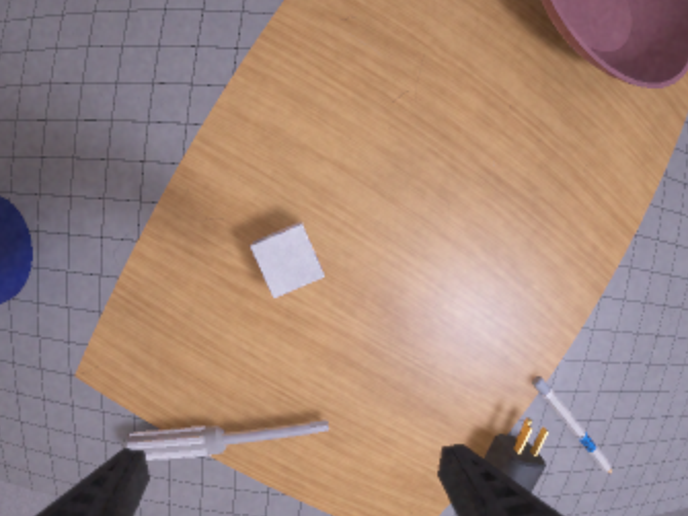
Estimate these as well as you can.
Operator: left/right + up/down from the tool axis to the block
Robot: 0.2 centimeters to the left; 3.7 centimeters up
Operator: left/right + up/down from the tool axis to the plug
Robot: 13.0 centimeters to the right; 7.4 centimeters down
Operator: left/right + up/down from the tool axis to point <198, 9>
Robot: 5.0 centimeters to the left; 17.0 centimeters up
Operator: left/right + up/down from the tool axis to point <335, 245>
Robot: 2.3 centimeters to the right; 4.1 centimeters up
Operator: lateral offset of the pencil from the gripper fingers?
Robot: 18.2 centimeters to the right
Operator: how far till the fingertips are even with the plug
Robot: 9.9 centimeters
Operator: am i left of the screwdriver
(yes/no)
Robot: no
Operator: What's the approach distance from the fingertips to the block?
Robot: 11.3 centimeters
